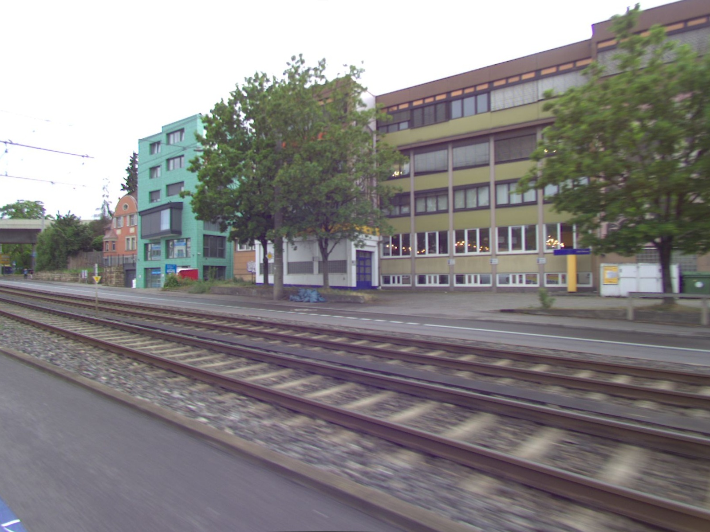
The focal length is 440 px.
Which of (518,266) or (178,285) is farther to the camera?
(178,285)

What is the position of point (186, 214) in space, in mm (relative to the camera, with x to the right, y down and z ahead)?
(-18278, -5435, 46748)

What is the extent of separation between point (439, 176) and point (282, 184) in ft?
50.0

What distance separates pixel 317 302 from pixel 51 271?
6132cm

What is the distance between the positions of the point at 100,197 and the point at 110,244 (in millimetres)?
12939

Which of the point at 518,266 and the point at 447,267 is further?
the point at 447,267

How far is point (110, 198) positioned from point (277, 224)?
57.5 metres

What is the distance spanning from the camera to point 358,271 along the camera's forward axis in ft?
125

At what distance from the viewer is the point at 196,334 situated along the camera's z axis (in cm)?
1071

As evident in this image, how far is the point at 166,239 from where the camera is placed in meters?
48.4

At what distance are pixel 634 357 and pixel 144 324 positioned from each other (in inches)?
475

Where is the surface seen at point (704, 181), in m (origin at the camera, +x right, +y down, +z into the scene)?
(11.10, -2.63, 14.88)

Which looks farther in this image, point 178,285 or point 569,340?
point 178,285

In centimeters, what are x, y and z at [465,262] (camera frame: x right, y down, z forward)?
(822, -29, 3375)

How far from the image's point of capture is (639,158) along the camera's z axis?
54.2 feet

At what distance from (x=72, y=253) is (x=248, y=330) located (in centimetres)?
6422

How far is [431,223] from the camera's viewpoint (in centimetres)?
3514

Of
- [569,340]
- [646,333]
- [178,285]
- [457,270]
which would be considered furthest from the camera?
[178,285]

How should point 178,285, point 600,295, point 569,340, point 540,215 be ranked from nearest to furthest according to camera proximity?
point 569,340 → point 600,295 → point 540,215 → point 178,285

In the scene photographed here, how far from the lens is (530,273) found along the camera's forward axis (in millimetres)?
31557

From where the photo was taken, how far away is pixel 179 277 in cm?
4035

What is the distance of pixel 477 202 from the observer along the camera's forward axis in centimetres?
3347

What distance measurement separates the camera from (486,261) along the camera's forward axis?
33.0 m
